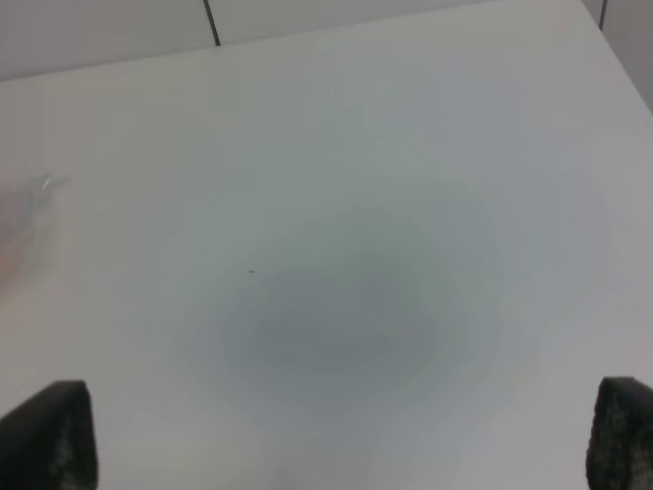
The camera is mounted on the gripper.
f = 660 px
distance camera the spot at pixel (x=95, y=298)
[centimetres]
Approximately 48.3 centimetres.
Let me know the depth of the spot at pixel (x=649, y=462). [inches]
Roughly 3.9 inches.
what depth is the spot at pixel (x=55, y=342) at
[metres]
0.460 metres or so.
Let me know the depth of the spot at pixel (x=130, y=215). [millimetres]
539 millimetres, roughly.
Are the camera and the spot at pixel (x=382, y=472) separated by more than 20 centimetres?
Yes.
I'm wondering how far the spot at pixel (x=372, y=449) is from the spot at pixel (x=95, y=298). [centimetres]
About 23.6 centimetres.
